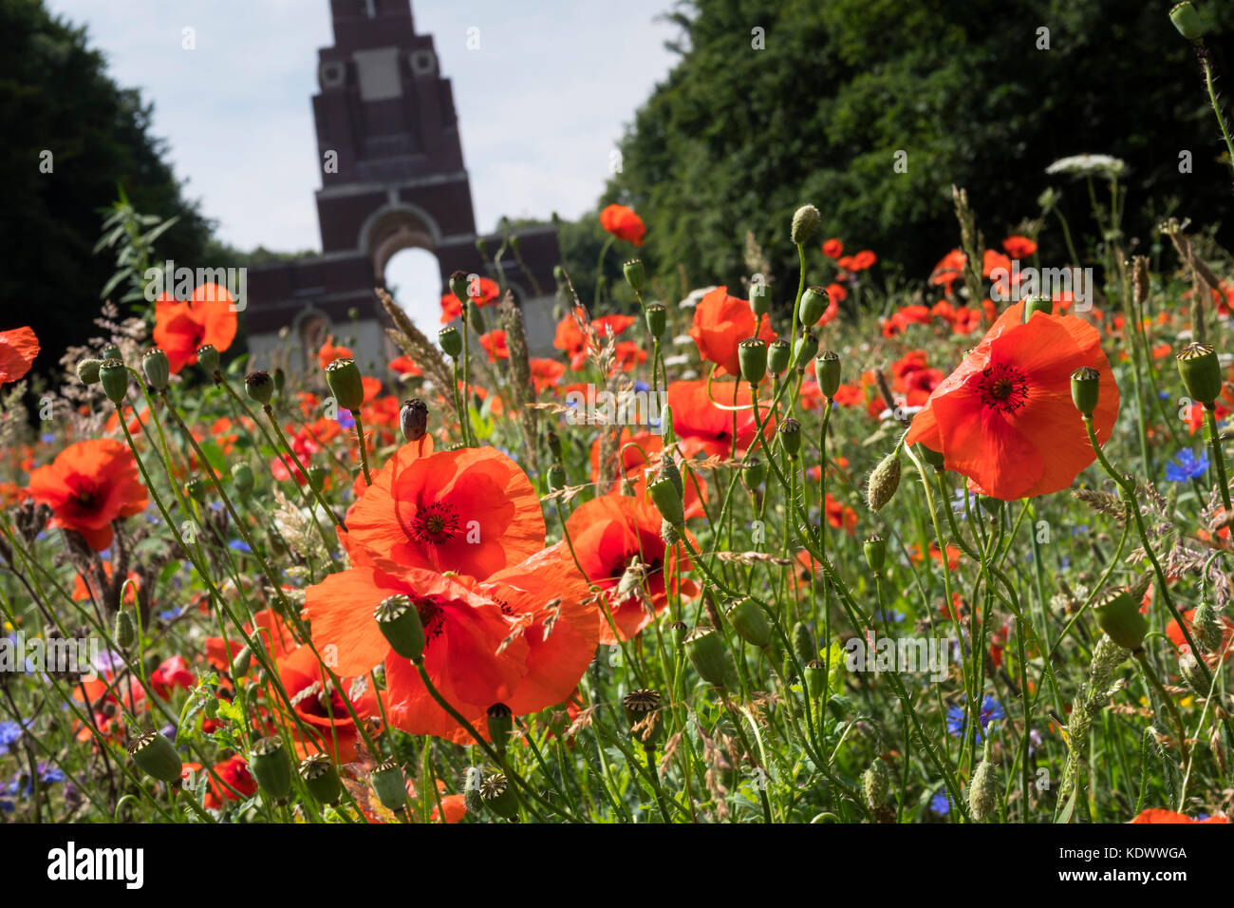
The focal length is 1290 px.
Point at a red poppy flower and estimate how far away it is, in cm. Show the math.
Location: (1018, 406)
Endpoints: (957, 471), (1094, 330)
Span in the image = √((1094 - 957)² + (471 - 330)²) = 197 px
Actual span ≈ 6.5 cm
Depth = focal length × actual span / span in the image = 1290 × 6.5 / 197 = 42.6 cm
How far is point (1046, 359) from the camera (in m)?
0.43
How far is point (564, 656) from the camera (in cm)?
42.0
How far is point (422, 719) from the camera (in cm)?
40.6
